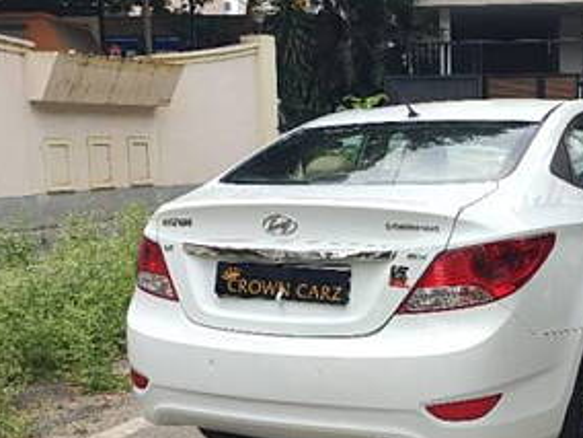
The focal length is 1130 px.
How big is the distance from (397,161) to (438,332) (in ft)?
3.67

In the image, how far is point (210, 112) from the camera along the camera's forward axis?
51.7 feet

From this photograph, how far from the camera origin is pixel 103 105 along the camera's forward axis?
13.6 m

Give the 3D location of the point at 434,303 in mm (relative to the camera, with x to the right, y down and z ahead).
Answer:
(497, 293, 3900)

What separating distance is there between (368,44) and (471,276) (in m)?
23.6

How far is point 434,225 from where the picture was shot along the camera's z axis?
3.96m

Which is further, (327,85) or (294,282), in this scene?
(327,85)

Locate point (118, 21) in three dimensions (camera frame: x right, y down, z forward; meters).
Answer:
(-4.01, -4.59, 27.33)

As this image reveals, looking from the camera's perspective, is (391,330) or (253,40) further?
(253,40)

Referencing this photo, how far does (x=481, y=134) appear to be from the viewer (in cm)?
491

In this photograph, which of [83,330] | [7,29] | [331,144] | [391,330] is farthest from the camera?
[7,29]

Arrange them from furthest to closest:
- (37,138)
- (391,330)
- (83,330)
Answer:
(37,138)
(83,330)
(391,330)

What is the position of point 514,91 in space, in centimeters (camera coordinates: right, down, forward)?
(504, -290, 2541)

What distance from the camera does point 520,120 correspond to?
500 centimetres

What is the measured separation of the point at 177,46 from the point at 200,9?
1003 millimetres

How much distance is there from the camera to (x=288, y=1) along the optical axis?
25.6 m

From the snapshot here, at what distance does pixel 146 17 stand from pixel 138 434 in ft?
41.9

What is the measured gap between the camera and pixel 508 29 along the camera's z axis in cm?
3194

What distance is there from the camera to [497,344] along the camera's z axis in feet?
12.7

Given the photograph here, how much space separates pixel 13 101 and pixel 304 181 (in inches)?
324

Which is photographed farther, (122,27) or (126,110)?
(122,27)

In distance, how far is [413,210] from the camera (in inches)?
157

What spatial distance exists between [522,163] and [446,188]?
0.44 m
